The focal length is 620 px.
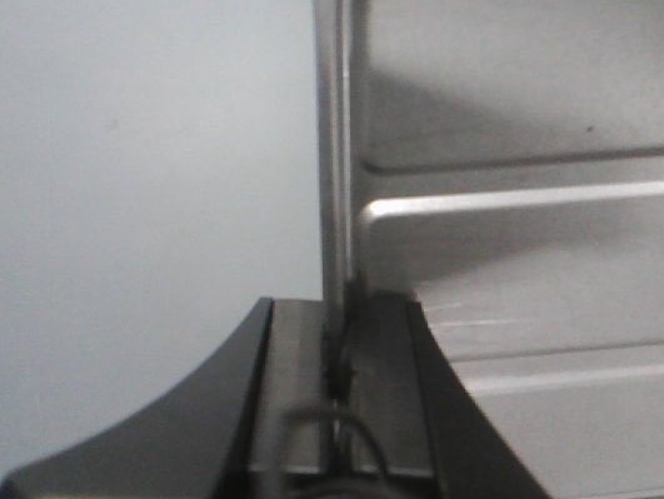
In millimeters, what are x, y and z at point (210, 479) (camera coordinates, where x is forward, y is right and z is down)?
(65, -12, 23)

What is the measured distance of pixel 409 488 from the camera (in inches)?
2.96

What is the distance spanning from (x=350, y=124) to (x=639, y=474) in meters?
0.115

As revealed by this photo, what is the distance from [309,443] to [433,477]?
0.018 m

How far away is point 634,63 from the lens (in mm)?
116

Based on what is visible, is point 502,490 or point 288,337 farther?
point 288,337

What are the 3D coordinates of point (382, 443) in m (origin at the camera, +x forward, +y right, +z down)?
(0.080, 0.006, 0.024)

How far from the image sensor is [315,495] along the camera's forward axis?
0.262ft

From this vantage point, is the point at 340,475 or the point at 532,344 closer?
the point at 340,475

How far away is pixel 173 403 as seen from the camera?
0.083m

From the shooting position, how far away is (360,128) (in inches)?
4.43

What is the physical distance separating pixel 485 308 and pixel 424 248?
0.86 inches

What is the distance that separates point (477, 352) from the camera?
137 millimetres

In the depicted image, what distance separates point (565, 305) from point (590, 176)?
0.028 meters

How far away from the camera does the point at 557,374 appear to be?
137 mm

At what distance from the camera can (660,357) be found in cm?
13.8

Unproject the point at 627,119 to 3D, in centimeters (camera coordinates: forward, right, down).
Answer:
(11.5, 5.5, -2.4)

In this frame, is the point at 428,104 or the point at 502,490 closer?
the point at 502,490

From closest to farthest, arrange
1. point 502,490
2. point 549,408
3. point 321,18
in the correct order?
1. point 502,490
2. point 321,18
3. point 549,408

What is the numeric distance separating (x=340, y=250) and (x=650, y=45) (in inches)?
2.78

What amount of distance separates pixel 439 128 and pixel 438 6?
0.022 meters

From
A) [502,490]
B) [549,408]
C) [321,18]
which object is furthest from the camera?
[549,408]

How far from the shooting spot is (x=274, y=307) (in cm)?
11.8
